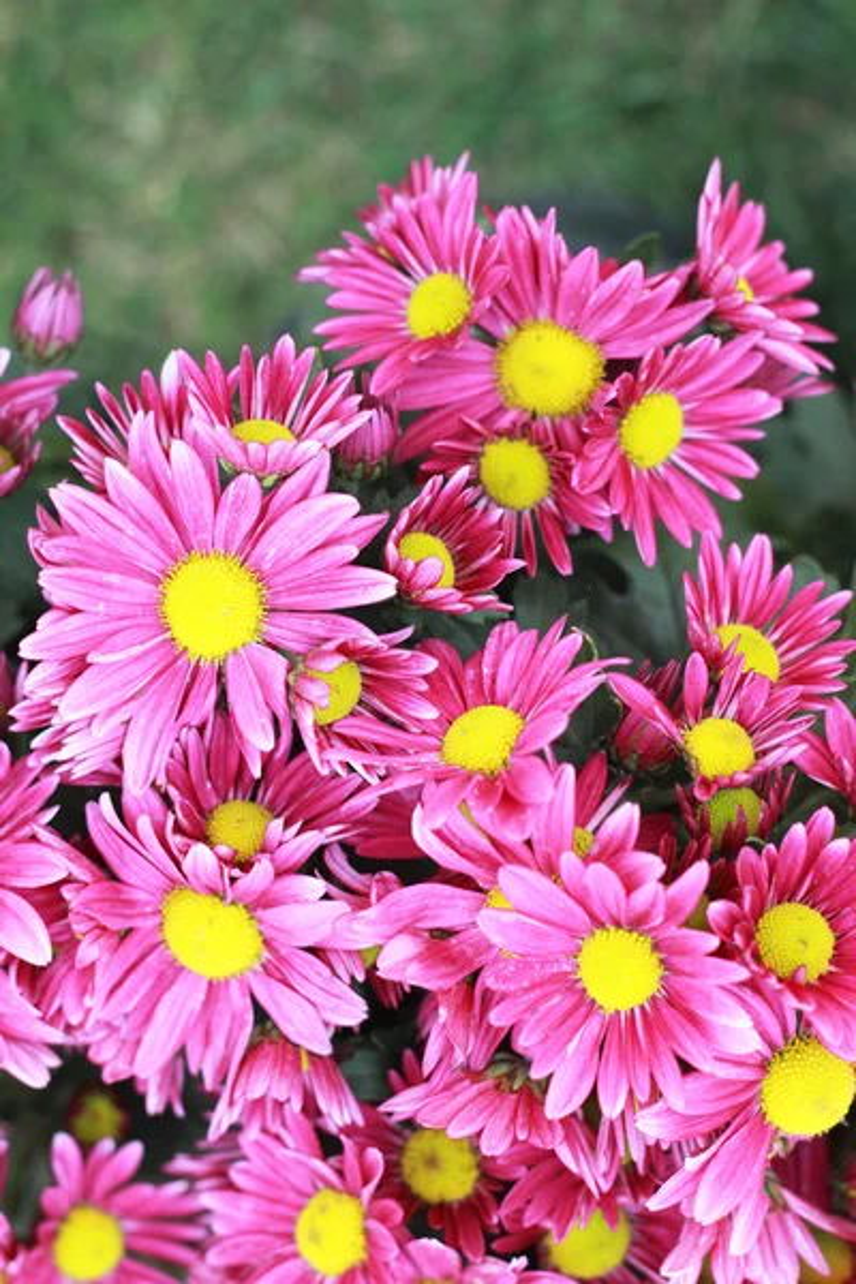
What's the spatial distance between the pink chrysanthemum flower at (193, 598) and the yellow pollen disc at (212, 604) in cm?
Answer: 0.3 cm
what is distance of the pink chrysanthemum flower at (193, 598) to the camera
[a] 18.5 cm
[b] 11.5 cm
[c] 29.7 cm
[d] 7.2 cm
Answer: [c] 29.7 cm
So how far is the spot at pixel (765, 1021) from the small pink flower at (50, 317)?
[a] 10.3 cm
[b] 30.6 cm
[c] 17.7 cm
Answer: [c] 17.7 cm
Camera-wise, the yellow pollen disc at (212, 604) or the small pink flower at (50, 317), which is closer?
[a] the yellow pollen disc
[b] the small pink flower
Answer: [a] the yellow pollen disc
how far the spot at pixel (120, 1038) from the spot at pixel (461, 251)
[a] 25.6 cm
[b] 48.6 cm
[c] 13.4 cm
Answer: [c] 13.4 cm
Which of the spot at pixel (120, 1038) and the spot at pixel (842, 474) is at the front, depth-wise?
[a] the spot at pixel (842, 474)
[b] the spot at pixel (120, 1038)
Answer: [b] the spot at pixel (120, 1038)
